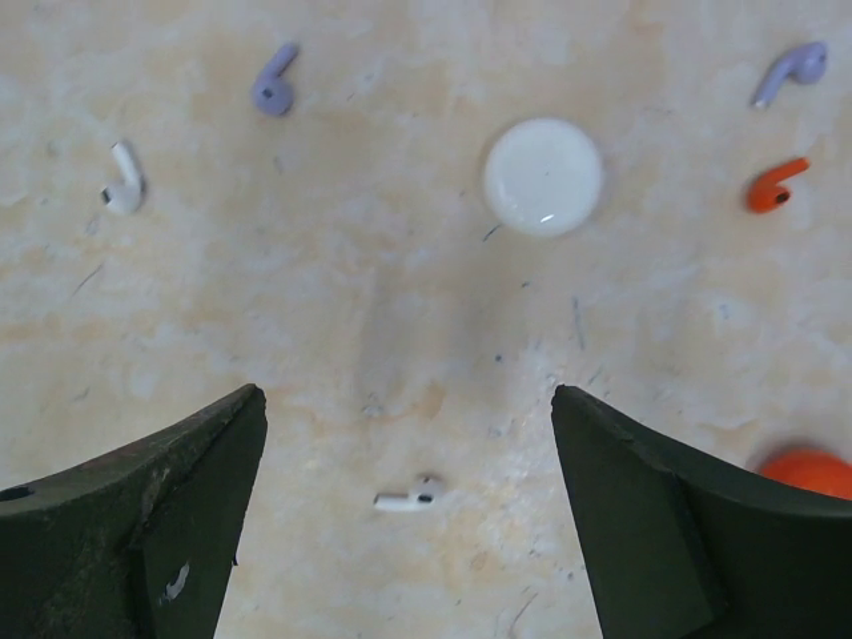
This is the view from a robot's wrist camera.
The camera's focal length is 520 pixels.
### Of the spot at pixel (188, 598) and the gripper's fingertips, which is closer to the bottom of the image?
The spot at pixel (188, 598).

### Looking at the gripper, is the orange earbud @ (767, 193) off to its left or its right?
Right.

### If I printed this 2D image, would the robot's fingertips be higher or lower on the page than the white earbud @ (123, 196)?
Lower.

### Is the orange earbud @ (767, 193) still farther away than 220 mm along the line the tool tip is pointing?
No.

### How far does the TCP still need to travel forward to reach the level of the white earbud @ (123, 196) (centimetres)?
11.2 cm.

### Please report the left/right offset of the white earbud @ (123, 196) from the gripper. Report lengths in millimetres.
Left 131 mm.

